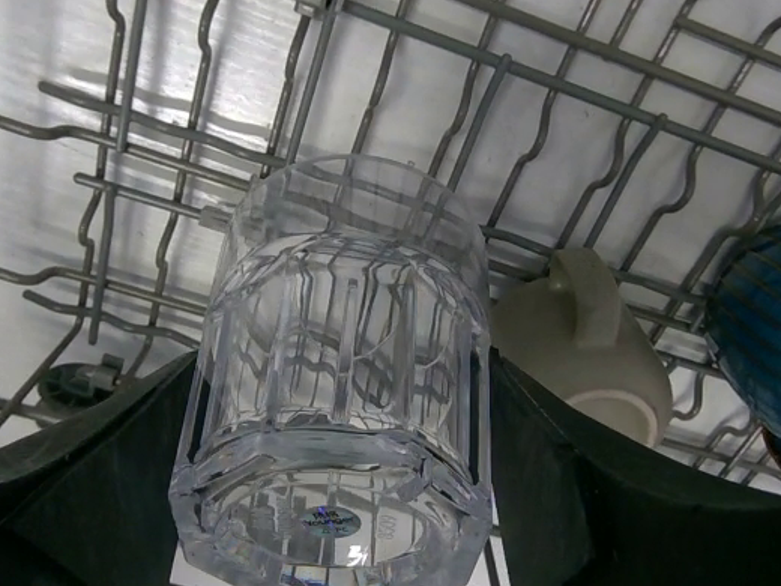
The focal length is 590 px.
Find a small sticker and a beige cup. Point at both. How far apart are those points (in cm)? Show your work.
Small sticker: at (322, 516), depth ≈ 11.5 cm
Beige cup: at (592, 343), depth ≈ 18.9 cm
Offset in the image plane ≈ 8.6 cm
Depth offset = 18.9 - 11.5 = 7.4 cm
Distance = sqrt(offset in the image plane^2 + depth offset^2) = sqrt(8.6^2 + 7.4^2) = 11.3 cm
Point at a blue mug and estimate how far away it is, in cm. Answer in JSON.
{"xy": [780, 328], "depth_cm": 18.9}
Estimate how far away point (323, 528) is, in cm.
11.6
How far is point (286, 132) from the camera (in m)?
0.212
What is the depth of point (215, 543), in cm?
11.5
